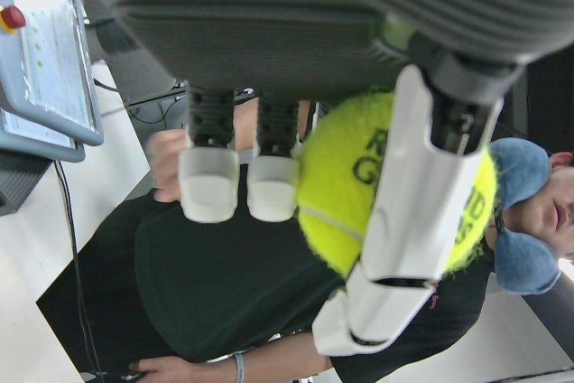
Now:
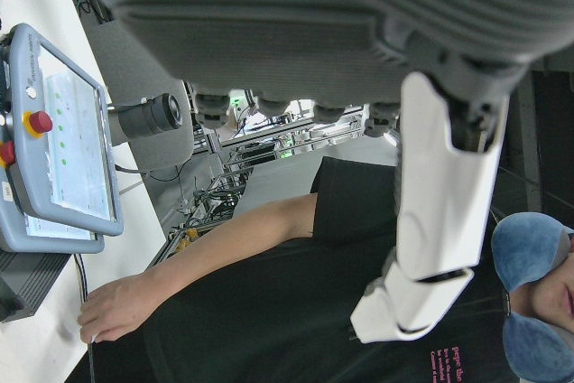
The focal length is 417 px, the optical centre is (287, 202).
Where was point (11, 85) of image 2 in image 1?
out of view
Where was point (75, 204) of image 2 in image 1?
[53, 107]
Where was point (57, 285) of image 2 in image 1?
[39, 191]
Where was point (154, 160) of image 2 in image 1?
[136, 87]
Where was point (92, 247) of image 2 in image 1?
[72, 154]
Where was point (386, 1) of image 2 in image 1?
on the gripper
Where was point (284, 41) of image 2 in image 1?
on the gripper
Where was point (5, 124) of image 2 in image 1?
out of view
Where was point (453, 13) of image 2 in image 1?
on the gripper
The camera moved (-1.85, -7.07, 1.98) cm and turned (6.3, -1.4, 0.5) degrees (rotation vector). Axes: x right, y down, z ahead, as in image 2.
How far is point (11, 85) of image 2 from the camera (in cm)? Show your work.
Same point in image 1: out of view, so can't triangulate
Depth by eye ≈ 53.4 cm
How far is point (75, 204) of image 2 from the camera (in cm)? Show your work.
Same point in image 1: (53, 107)
Lens distortion: small
Without the rotation = (53, 107) rotated by (-6.3, 1.4, -0.5) degrees = (70, 157)
Disparity in y = 157 − 204 = -47 px
Pixels from centre = 157 − 202 = -45 px
Depth = (focal length × move down − pixels from centre × move ahead) / disparity = (417 × (-7.07) − (-45) × 1.98) / (-47) = (-2948.19 − (-89.1)) / (-47) = -2859.09 / (-47) = 60.8 cm
